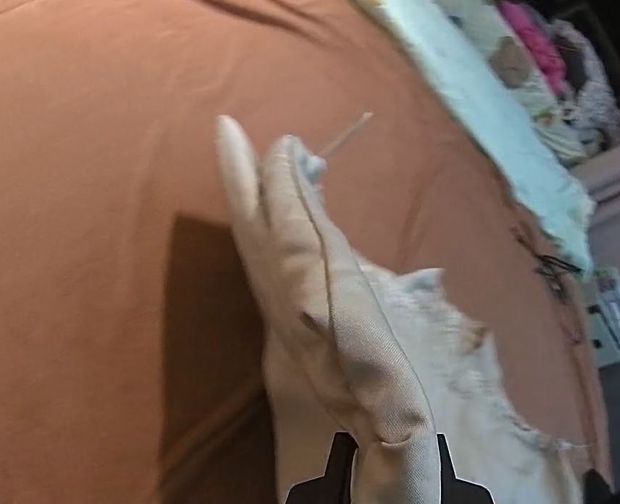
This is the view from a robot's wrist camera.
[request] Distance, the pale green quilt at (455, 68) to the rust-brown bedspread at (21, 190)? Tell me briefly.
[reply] Close to 102.6 centimetres.
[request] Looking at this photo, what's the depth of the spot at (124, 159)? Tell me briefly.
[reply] Looks like 30.9 centimetres.
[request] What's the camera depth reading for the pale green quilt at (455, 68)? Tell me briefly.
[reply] 101.0 centimetres.
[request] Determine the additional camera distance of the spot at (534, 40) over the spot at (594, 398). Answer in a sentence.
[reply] Depth difference is 62.8 centimetres.
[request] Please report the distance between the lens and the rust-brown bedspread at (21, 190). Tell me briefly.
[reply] Estimated at 23.8 centimetres.
